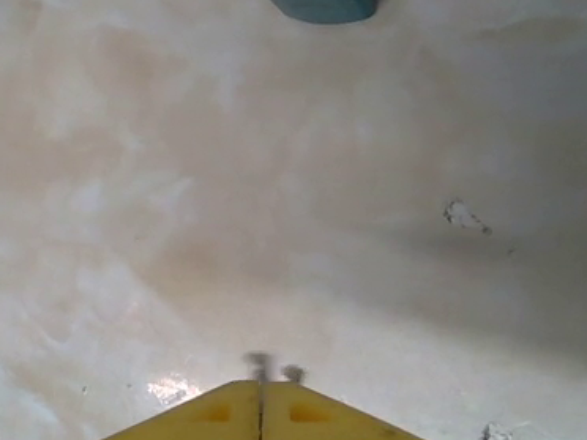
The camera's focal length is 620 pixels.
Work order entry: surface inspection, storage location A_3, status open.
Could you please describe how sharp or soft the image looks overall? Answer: Somewhat soft and slightly blurry
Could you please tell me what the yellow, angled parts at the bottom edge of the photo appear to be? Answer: The gripper's fingers or jaws
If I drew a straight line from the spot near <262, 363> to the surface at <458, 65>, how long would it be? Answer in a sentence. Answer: Between the spot near <262, 363> and the surface at <458, 65>, the distance is 9.4cm.
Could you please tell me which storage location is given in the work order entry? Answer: A_3
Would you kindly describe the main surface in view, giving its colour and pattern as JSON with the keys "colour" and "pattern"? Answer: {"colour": "beige and off-white", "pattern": "mottled, marble-like"}
